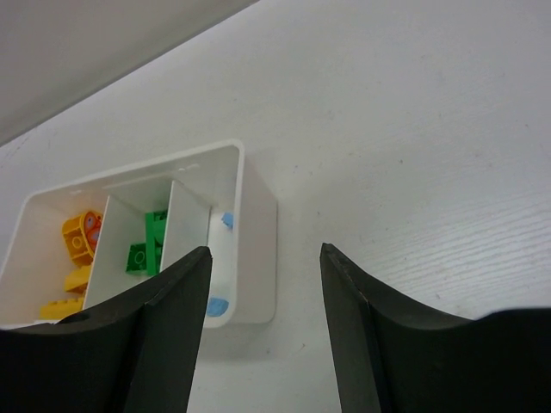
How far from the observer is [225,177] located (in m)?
0.313

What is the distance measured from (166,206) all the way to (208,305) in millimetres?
124

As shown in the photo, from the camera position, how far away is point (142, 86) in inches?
20.68

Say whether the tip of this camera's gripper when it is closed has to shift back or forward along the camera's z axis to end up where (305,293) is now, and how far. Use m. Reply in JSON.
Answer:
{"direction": "forward", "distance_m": 0.148}

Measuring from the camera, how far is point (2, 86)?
1.899ft

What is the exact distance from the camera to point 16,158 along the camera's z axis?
61.2 centimetres

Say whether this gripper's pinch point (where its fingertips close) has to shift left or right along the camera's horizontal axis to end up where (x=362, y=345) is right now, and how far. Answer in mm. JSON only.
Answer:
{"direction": "right", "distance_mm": 25}

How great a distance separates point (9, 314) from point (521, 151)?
48.9 cm

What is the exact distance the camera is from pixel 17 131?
2.196 feet

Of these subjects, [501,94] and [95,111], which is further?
[95,111]

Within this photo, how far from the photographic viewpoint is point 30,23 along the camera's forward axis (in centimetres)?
49.2

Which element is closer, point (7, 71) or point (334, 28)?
point (334, 28)

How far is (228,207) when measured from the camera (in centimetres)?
35.9

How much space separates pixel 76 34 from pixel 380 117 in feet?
1.590

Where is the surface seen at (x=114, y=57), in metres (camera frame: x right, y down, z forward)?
(-0.271, -0.253, 0.560)

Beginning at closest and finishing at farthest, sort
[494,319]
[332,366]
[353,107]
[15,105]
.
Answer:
[494,319] < [332,366] < [353,107] < [15,105]

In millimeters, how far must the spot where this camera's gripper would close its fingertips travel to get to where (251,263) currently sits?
107

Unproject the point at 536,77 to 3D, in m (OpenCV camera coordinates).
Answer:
(0.218, -0.111, 0.283)

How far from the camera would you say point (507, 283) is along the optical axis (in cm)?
23.8

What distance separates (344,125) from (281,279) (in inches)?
6.51

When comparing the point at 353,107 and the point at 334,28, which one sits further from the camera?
the point at 334,28

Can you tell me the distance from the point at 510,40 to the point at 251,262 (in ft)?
0.997

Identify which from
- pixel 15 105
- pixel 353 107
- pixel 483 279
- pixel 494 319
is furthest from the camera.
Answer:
pixel 15 105

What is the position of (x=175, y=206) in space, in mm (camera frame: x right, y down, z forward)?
(-93, -3, 312)

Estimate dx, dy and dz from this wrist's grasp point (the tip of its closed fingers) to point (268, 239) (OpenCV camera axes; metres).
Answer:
(-0.003, 0.008, 0.151)

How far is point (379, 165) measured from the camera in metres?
0.312

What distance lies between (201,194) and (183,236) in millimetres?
50
